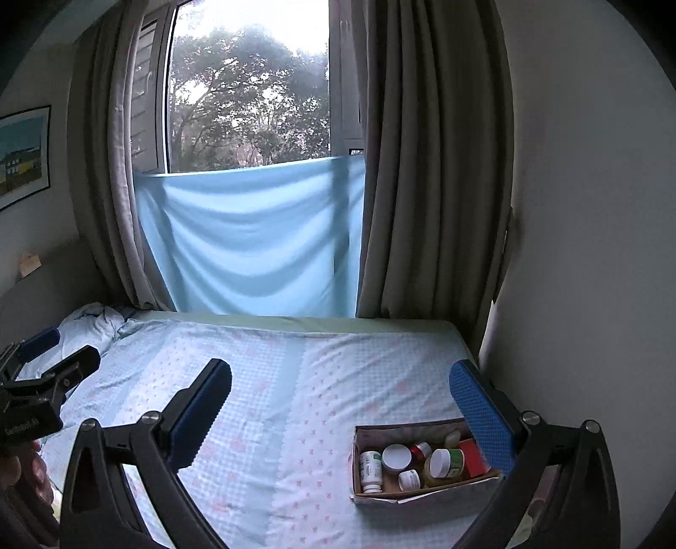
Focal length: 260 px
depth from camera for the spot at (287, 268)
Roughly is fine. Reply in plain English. 109 cm, roughly.
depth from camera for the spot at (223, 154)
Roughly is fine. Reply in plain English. 102 cm, roughly.
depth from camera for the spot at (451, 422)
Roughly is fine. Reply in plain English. 46 cm, roughly.
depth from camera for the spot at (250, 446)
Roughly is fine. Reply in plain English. 50 cm, roughly.
